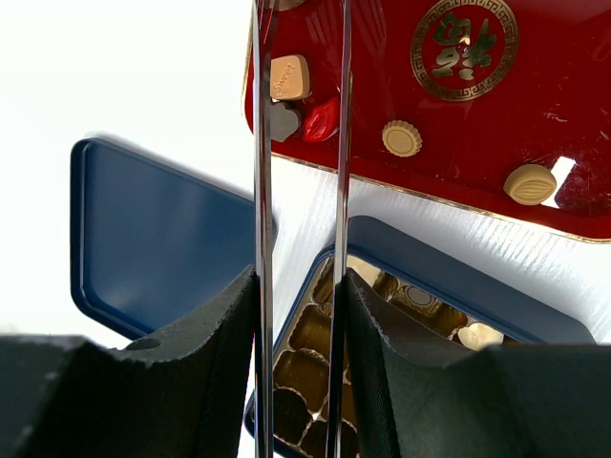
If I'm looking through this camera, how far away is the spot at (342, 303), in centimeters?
12.9 centimeters
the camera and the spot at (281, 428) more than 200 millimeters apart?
yep
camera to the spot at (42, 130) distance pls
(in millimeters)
319 millimeters
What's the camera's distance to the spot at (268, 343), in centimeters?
13.0 centimeters
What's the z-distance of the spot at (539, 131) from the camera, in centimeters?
20.5 centimeters
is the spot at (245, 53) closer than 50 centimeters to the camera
yep
